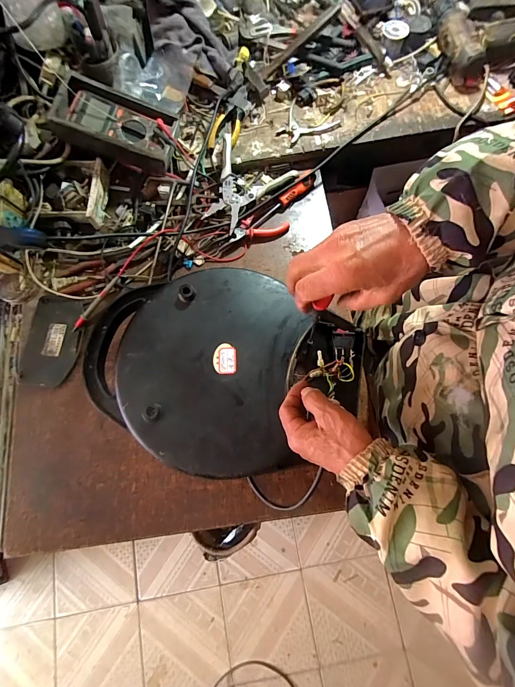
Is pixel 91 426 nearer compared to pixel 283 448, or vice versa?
pixel 283 448

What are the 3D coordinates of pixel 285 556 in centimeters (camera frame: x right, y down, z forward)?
(9.9, 75.8, 114.8)

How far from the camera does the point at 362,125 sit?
656 mm

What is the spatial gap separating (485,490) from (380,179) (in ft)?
4.135

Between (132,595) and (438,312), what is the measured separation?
136.4cm

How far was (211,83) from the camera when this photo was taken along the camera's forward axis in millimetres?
667

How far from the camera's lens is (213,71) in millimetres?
663

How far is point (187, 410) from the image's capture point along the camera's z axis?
429mm

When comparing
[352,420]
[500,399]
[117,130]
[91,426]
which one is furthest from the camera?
[117,130]

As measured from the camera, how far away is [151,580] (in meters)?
1.151

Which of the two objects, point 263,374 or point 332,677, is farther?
point 332,677

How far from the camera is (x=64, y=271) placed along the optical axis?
60.3 centimetres

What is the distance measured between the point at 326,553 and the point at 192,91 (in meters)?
1.414

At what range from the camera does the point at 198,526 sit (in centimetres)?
48.5

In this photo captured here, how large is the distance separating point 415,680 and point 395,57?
5.702ft

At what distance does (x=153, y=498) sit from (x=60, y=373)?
0.265 m

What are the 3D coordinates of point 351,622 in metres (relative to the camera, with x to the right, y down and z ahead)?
(0.317, 0.939, 1.087)

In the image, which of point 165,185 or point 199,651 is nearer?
point 165,185

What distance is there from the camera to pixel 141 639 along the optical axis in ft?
3.555

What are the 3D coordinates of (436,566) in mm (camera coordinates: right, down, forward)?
(149, 185, 268)

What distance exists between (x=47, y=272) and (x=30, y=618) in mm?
1265

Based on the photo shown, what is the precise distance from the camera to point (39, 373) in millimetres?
549

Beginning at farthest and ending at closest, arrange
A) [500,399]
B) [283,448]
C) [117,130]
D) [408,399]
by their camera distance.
[117,130], [283,448], [408,399], [500,399]
